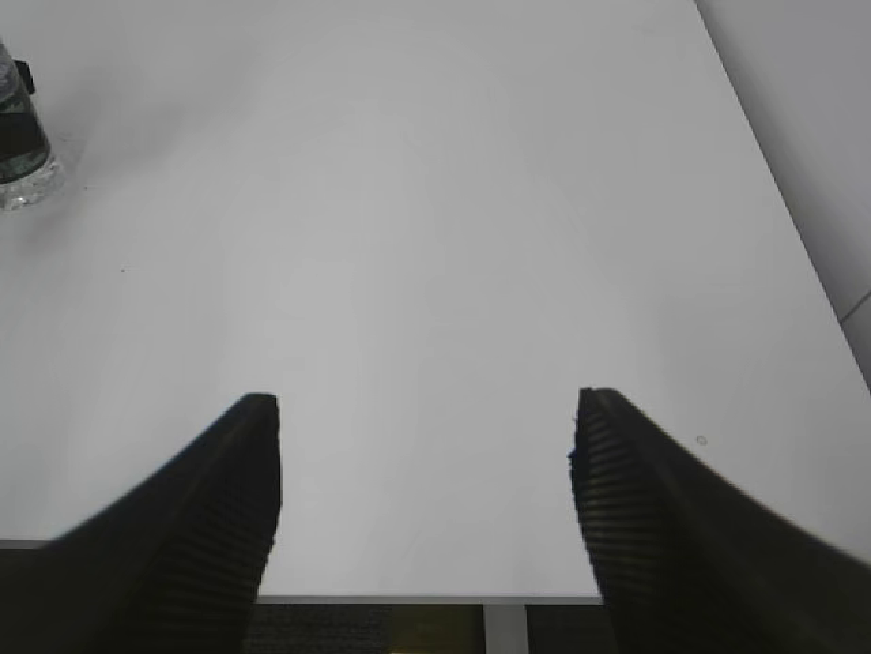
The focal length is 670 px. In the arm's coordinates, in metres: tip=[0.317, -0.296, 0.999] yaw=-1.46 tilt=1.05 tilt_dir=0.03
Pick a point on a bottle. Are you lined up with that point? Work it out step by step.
Bottle: at (21, 143)
Going straight down, the gripper lands at: (354, 652)
Gap right in the picture ≈ -0.224 m
Gap up in the picture ≈ 0.277 m
Picture right, in the arm's axes = (cos(yaw), sin(yaw)) = (cos(-1.46), sin(-1.46)) = (0.111, -0.994)
Picture up, in the arm's axes = (-sin(yaw), cos(yaw)) = (0.994, 0.111)
Move = gap right × picture right + gap up × picture up = -0.224 × (0.111, -0.994) + 0.277 × (0.994, 0.111) = (0.250, 0.253) m
Target = tip + move = (0.317, -0.296) + (0.250, 0.253) = (0.567, -0.043) m
Length of the move = √(0.250² + 0.253²) = 0.356 m
Lined up (within 0.02 m)? 0.356 ≥ 0.02, so no
